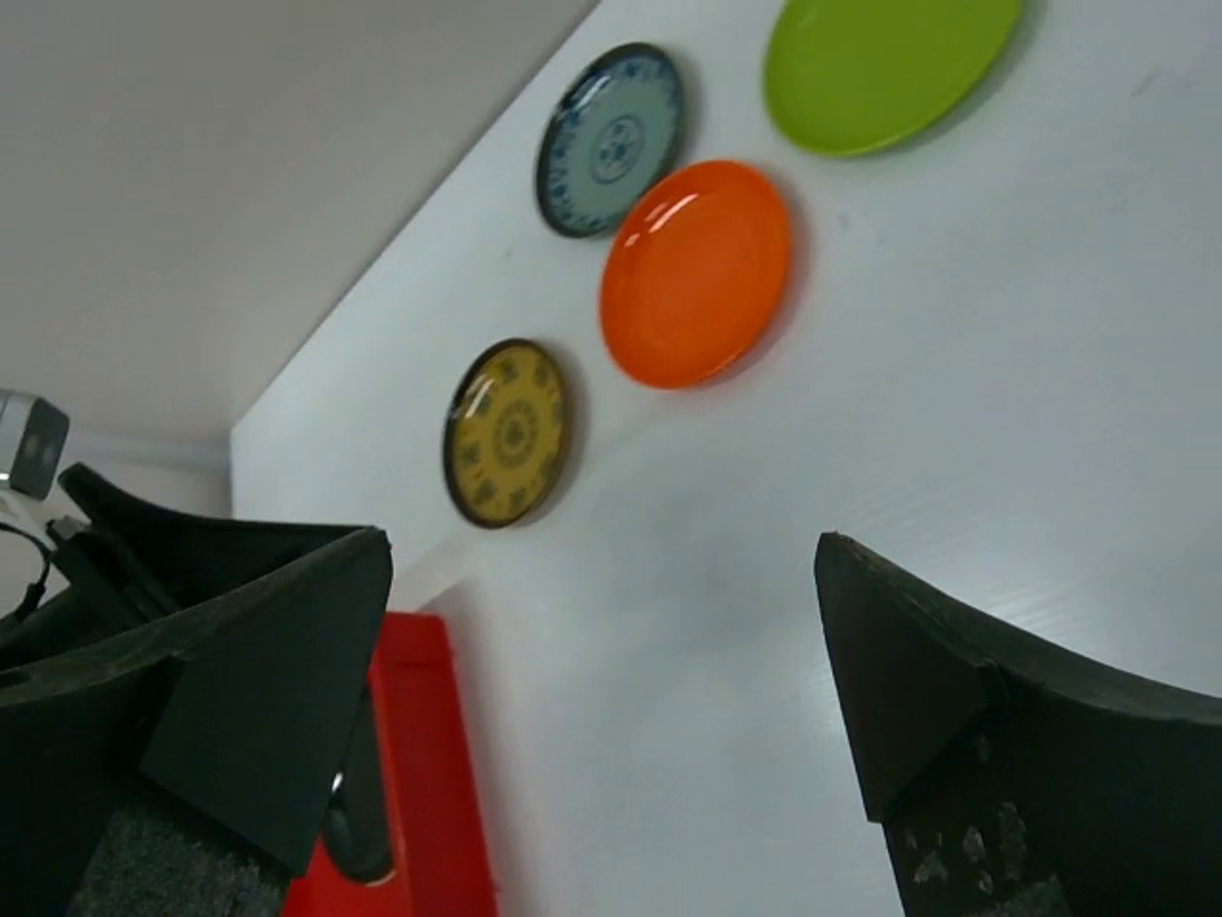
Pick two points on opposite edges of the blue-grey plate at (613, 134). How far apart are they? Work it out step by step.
Actual size ≈ 14.6 cm
Opposite edges: (541, 209), (676, 69)
Size in the image = √((676 - 541)² + (209 - 69)²) = 194 px
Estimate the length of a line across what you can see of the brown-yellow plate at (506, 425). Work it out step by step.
Actual size ≈ 14.6 cm
Opposite edges: (505, 341), (505, 524)
Size in the image = 524 - 341 = 183 px
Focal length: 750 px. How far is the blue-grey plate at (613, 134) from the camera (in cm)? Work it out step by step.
Distance from the camera = focal length · actual size / size in the image = 750 · 14.6 / 194 = 56.4 cm
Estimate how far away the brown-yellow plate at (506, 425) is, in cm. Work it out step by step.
Distance from the camera = focal length · actual size / size in the image = 750 · 14.6 / 183 = 59.8 cm
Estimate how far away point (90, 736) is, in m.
0.068
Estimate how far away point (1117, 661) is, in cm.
30.7
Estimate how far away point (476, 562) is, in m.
0.600
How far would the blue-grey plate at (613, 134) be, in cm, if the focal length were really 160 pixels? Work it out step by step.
Distance from the camera = focal length · actual size / size in the image = 160 · 14.6 / 194 = 12.0 cm
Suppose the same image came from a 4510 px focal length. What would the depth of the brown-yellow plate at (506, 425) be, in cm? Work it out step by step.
Distance from the camera = focal length · actual size / size in the image = 4510 · 14.6 / 183 = 359.8 cm
